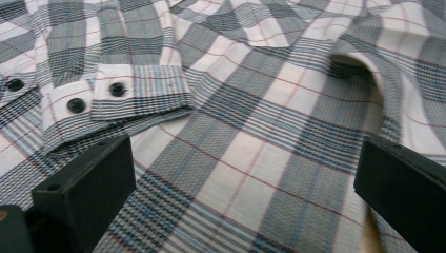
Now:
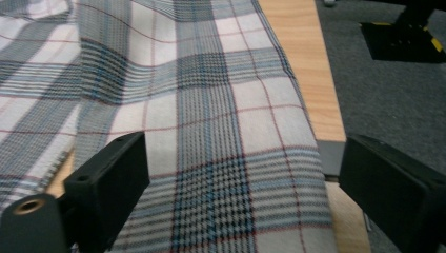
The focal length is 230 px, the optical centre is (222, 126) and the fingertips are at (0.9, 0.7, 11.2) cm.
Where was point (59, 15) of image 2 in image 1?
[278, 49]
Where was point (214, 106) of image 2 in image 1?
out of view
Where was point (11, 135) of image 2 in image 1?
[277, 192]
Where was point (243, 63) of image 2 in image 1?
out of view
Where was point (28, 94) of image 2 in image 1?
[279, 143]
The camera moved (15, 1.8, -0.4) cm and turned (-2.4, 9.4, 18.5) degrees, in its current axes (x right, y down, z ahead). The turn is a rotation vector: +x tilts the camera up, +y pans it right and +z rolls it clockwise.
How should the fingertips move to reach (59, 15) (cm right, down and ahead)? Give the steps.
Match in image 1: (278, 49)
Lens distortion: small
Without the rotation = (278, 49) rotated by (2.4, -9.4, -18.5) degrees = (212, 32)
Parallax in x = 212 − 59 = 153 px
Pixels from centre = 212 − 222 = -10 px
Depth = (focal length × move right − pixels from centre × move ahead) ÷ parallax = (230 × 15 − (-10) × (-0.4)) ÷ 153 = (3450 − 4) ÷ 153 = 3446 ÷ 153 = 22.5 cm
Right of the camera ≈ -16.2 cm
Down from the camera ≈ -11.0 cm
From the fingertips = (right, down, depth) − fingertips = (-16.2, -11.0, 22.5) − (0.9, 0.7, 11.2) = (-17.1, -11.7, 11.3) cm
Between the fingers? no
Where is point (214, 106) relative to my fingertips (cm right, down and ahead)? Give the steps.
Match in image 1: out of view, so can't triangulate
Depth by eye ≈ 13.4 cm
Right of the camera = (x − centre x) × depth ÷ focal length = (214 − 222) × 13.4 ÷ 230 = -0.5 cm
Down from the camera = (y − centre y) × depth ÷ focal length = (106 − 126) × 13.4 ÷ 230 = -1.2 cm
From the fingertips = (right, down, depth) − fingertips = (-0.5, -1.2, 13.4) − (0.9, 0.7, 11.2) = (-1.4, -1.9, 2.2) cm
Between the fingers? no
